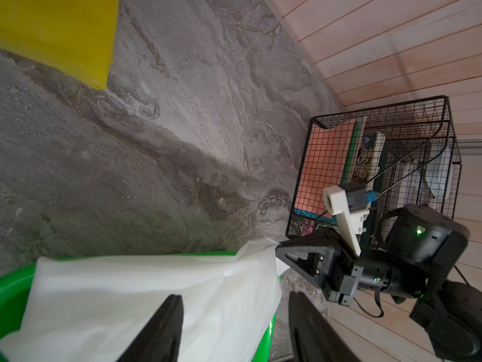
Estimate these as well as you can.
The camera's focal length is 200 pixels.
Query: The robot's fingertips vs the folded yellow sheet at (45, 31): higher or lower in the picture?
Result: Lower
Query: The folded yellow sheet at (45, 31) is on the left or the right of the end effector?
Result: Left
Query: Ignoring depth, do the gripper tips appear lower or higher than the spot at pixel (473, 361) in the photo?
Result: Higher
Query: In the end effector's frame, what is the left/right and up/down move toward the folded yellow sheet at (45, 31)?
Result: Left: 7.5 in, then up: 4.9 in
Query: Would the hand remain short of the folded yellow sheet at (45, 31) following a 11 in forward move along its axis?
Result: No
